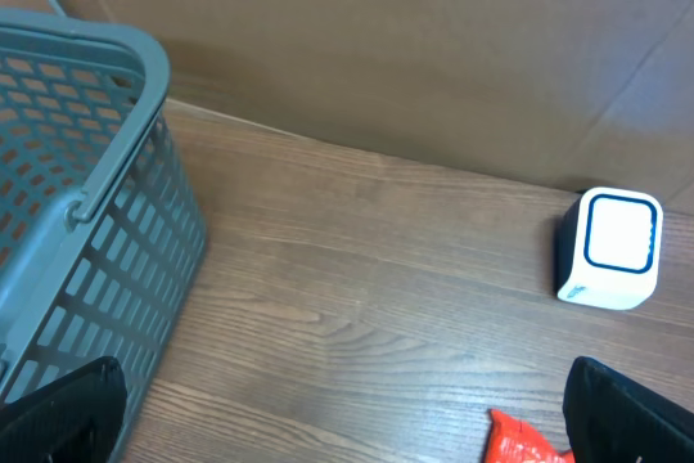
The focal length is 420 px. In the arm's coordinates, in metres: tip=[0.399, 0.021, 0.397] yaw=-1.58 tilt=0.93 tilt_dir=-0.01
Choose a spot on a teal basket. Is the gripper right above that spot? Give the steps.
Teal basket: at (67, 225)
Where the gripper would land: (338, 433)
Gap right in the image ≈ -0.185 m
Gap up in the image ≈ 0.118 m
Image right, in the arm's axes = (cos(yaw), sin(yaw)) = (cos(-1.58), sin(-1.58)) = (-0.009, -1.000)
Image up, in the arm's axes = (-sin(yaw), cos(yaw)) = (1.000, -0.009)
Move = gap right × image right + gap up × image up = -0.185 × (-0.009, -1.000) + 0.118 × (1.000, -0.009) = (0.120, 0.184) m
Goal = tip + move = (0.399, 0.021) + (0.120, 0.184) = (0.519, 0.205) m
Distance to move = √(0.120² + 0.184²) = 0.220 m
Lined up (within 0.02 m)? 0.220 ≥ 0.02, so no
